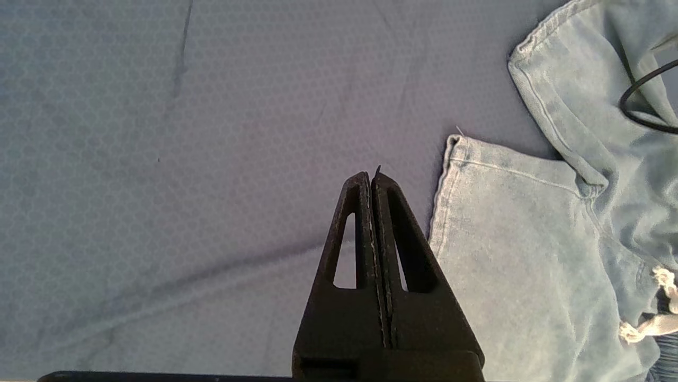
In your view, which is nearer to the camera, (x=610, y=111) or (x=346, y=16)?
(x=346, y=16)

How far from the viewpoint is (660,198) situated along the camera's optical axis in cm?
46.5

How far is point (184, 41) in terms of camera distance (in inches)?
9.14

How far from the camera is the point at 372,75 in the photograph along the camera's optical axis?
0.287 meters

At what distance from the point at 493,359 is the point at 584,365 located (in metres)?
0.154

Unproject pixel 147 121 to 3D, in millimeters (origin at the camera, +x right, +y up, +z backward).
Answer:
(-128, 48, -228)

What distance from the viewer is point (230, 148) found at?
0.819 ft

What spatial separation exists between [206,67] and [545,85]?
32.8 centimetres

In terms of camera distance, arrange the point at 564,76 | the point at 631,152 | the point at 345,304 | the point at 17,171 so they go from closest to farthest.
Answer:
the point at 345,304 < the point at 17,171 < the point at 564,76 < the point at 631,152

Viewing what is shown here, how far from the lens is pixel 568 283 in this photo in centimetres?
39.8

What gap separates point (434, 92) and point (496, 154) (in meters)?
0.090

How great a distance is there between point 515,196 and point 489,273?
0.084 m

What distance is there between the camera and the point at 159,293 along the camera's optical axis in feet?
0.781

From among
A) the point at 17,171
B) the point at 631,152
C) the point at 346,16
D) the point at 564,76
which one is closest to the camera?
the point at 17,171

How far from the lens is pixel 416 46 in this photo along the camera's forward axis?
30.2 cm

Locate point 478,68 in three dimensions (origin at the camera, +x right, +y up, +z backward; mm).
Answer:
(134, 120, -332)

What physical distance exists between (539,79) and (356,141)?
21.6 centimetres

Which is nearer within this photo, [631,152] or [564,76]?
[564,76]

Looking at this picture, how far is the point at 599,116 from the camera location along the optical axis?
0.398 meters

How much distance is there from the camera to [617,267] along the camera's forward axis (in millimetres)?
432

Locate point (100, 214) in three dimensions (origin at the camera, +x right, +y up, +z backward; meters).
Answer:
(-0.155, -0.013, -0.222)

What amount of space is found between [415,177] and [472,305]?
0.490ft
